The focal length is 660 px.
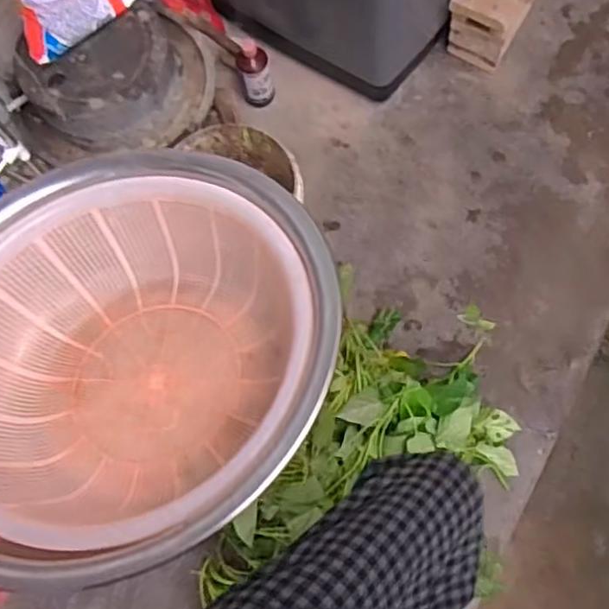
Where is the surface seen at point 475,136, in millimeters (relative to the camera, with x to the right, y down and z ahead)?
(378, -367, 1429)

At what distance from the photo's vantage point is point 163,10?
4.286ft

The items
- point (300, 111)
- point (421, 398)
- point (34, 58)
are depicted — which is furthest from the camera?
point (300, 111)

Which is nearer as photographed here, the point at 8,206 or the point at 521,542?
the point at 8,206

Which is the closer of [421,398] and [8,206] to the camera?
[8,206]

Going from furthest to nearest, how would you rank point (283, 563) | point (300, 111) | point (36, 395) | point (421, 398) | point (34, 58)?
point (300, 111) > point (34, 58) > point (421, 398) > point (36, 395) > point (283, 563)

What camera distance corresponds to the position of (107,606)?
1227mm

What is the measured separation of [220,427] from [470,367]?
0.793 metres

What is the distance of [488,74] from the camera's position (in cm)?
145.7

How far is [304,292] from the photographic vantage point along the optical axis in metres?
0.543

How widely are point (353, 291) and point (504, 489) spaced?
48.9cm

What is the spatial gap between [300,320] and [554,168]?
3.412ft

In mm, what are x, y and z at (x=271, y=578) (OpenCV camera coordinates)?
(-26, 233, 562)

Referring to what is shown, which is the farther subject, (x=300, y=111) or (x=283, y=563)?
(x=300, y=111)

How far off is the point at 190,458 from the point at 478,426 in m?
0.751

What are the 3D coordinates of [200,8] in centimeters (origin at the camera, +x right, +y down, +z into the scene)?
(-21.6, -63.4, 146.8)

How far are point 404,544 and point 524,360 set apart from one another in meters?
0.777

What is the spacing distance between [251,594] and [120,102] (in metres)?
0.937

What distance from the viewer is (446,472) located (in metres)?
0.661

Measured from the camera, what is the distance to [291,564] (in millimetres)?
580

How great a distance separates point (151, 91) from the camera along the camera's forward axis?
1230mm

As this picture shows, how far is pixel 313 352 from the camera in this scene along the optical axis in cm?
51.4

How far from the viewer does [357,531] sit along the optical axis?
1.961ft
